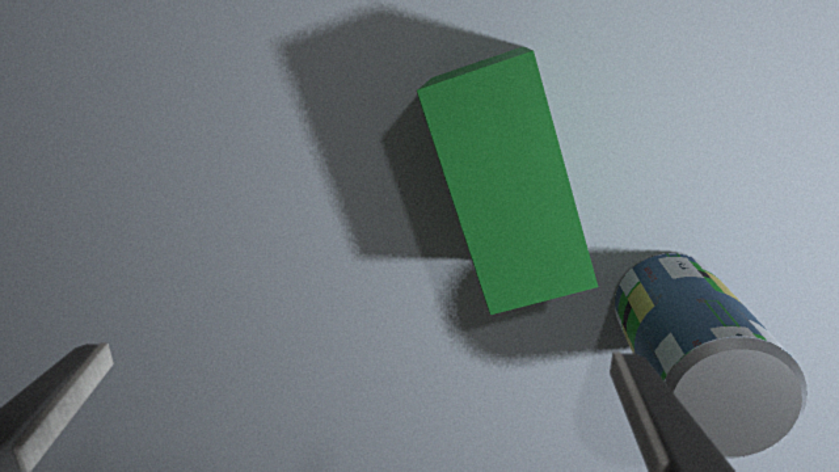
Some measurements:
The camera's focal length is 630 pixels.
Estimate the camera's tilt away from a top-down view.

About 19 deg.

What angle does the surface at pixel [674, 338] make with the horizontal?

About 90 deg.

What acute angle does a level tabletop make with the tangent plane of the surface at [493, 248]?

About 0 deg.

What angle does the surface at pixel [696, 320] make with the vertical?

About 0 deg.

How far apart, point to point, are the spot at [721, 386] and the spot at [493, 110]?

About 7 inches.

